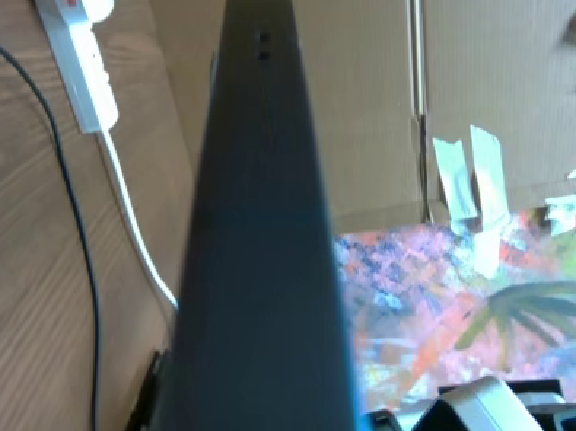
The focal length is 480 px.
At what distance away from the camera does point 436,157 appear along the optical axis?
0.931 metres

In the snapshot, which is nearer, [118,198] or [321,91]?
[118,198]

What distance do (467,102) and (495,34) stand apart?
12.0 centimetres

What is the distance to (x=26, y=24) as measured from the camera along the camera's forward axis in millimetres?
405

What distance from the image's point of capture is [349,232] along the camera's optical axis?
3.257 feet

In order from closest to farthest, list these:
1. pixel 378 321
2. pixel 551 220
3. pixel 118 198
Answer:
pixel 118 198
pixel 551 220
pixel 378 321

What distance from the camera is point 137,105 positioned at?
663 millimetres

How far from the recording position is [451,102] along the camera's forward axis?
889mm

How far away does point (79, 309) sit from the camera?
420mm

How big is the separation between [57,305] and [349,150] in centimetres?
65.1

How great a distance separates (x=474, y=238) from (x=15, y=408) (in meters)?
0.899

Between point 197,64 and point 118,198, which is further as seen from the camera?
point 197,64

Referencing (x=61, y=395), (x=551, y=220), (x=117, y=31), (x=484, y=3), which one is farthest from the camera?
(x=551, y=220)

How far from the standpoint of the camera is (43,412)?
0.344 meters

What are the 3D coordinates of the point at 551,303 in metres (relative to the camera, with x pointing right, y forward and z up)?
(0.577, 1.062, -0.194)

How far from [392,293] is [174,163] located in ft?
1.837

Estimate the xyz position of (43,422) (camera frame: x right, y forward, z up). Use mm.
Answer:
(-186, 343, -158)

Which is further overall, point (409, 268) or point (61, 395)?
point (409, 268)

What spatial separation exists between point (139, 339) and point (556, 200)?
84.2cm

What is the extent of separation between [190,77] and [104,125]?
0.402 meters

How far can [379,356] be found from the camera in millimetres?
1124

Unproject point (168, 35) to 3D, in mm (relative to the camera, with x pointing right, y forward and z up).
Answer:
(-210, 824, 314)

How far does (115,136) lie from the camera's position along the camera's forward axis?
56.7cm
